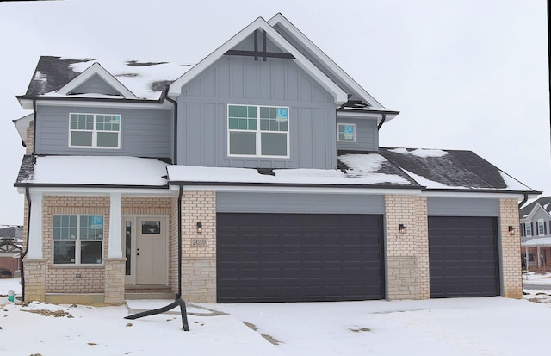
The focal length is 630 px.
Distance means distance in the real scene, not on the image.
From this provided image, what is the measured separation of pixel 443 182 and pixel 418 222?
1.72m

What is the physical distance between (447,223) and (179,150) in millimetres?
8046

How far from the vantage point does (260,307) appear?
15320mm

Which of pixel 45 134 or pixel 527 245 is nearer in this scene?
pixel 45 134

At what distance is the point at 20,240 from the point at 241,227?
43.4 meters

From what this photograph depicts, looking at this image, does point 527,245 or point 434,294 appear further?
point 527,245

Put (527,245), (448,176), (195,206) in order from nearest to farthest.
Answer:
(195,206) < (448,176) < (527,245)

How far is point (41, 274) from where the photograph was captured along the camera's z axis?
15609 millimetres

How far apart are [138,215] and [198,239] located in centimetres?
307

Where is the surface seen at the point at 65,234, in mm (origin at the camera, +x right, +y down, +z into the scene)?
(-5803, 1543, 17484)

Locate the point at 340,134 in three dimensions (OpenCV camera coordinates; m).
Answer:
(2.05, -1.39, 20.05)

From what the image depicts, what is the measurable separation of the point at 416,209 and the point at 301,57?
532cm

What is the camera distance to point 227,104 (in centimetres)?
1709

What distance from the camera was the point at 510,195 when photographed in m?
18.9

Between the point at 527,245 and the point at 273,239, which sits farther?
the point at 527,245

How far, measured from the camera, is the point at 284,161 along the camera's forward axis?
57.0ft

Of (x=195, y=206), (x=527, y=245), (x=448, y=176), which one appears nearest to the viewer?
(x=195, y=206)

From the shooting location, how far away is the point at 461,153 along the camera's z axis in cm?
2217

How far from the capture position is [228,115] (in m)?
17.1

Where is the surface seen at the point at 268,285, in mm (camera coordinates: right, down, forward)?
(-189, 2786, 16422)

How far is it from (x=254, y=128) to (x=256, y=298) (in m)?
4.56

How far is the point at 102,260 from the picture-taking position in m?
17.7

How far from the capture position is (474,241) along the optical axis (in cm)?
1877
